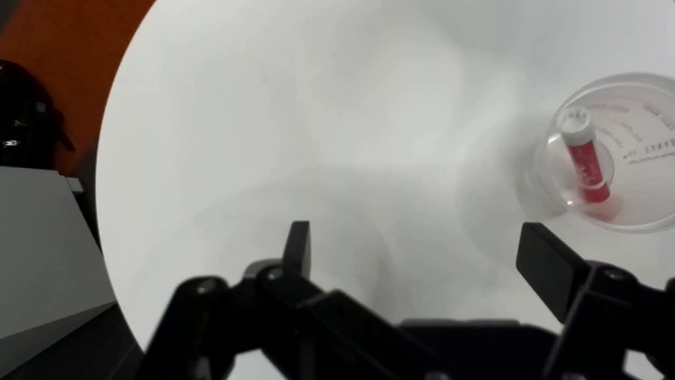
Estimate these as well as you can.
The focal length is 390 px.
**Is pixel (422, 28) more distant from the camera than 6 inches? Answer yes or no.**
yes

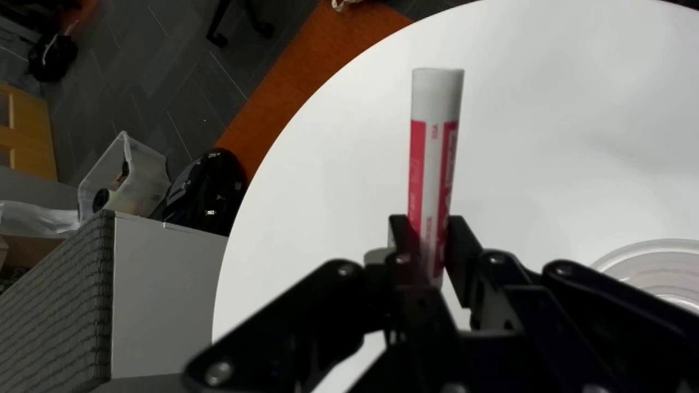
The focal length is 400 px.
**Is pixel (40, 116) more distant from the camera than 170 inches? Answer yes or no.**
no

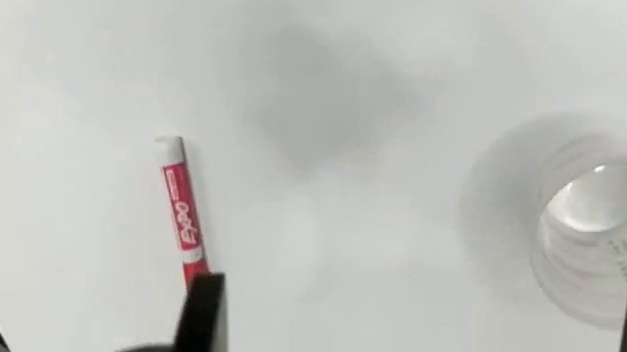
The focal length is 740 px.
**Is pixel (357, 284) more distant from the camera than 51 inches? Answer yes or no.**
no

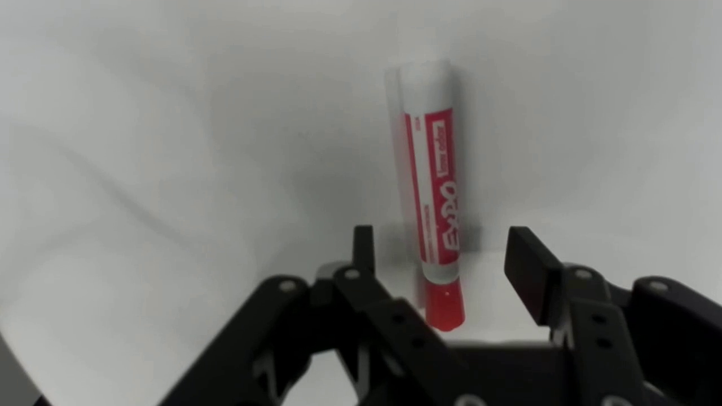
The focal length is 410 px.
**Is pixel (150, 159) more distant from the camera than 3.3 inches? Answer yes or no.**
yes

